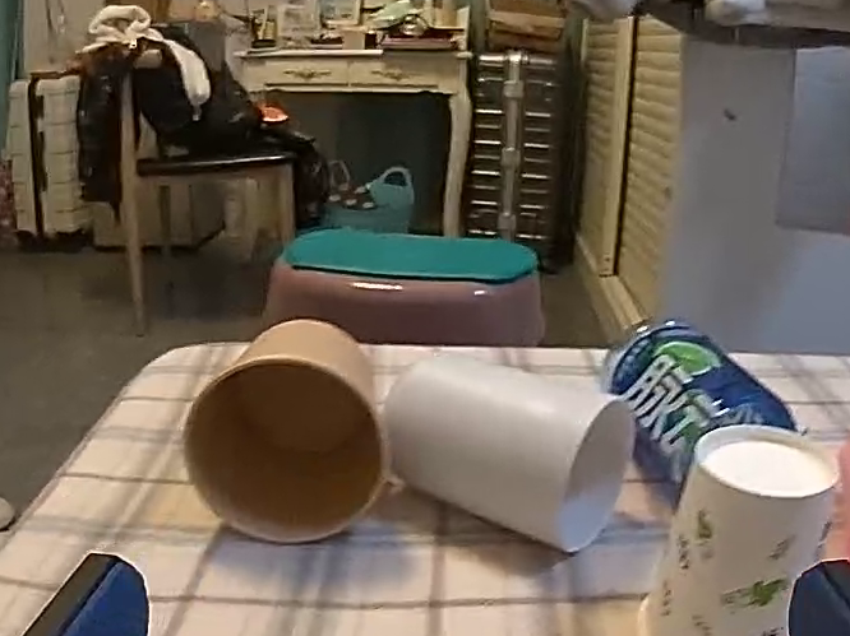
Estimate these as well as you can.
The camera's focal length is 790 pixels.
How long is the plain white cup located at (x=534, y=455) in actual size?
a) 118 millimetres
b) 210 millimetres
a)
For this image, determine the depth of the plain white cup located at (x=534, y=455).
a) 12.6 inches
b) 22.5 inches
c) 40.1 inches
a)
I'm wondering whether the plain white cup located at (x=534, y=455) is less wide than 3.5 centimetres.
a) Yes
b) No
b)
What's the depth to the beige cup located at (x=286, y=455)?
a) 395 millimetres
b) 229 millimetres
a)
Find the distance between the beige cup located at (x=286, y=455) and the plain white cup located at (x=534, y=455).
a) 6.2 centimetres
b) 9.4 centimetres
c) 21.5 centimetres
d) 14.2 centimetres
d)
